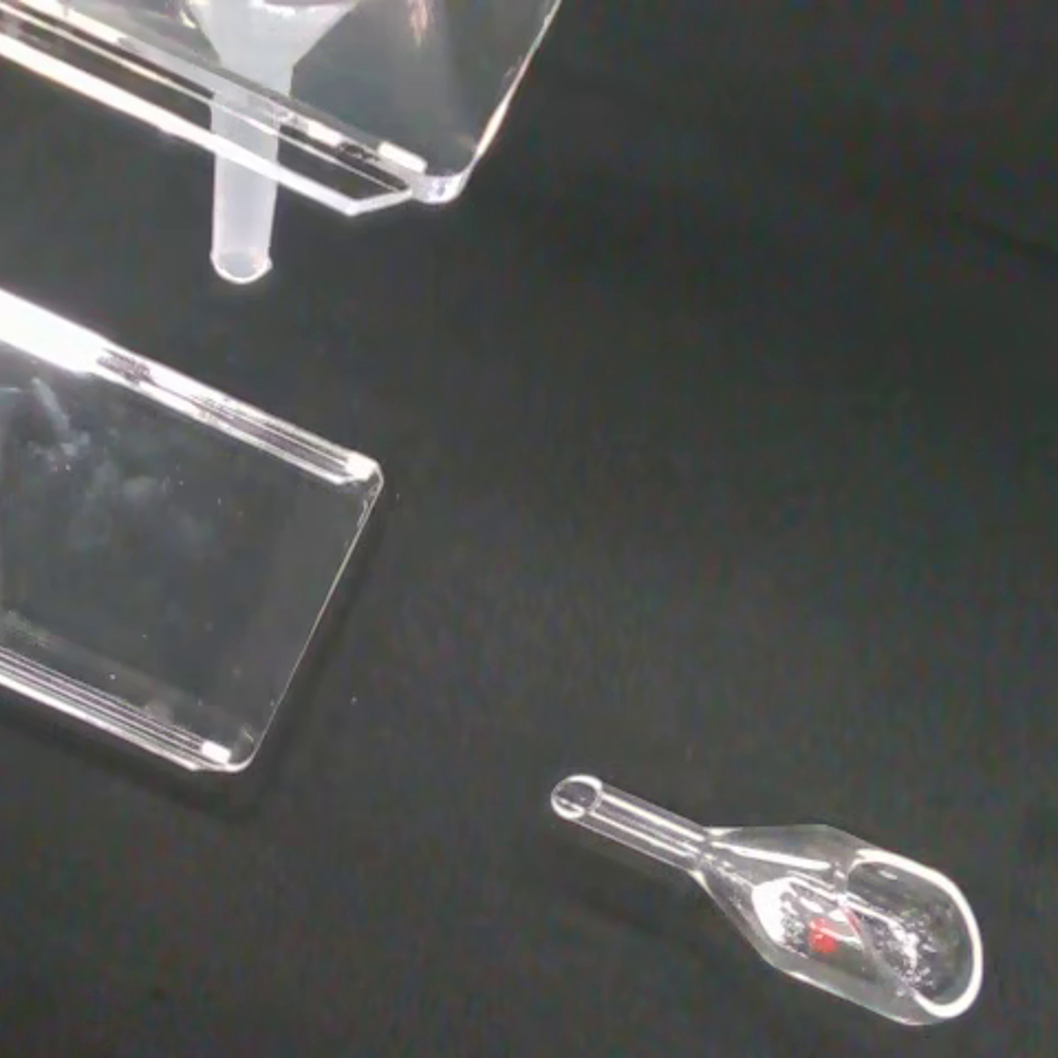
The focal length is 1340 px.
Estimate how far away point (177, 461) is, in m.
0.353
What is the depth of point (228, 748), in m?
0.318
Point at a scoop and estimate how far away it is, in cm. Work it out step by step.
Position in the image: (801, 902)
Edges: (552, 795), (982, 973)
Span in pixels = √((982 − 552)² + (973 − 795)²) = 465 px
Actual span ≈ 10.7 cm
Distance = focal length × actual span ÷ span in pixels = 1340 × 10.7 ÷ 465 = 30.8 cm
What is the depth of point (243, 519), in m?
0.349
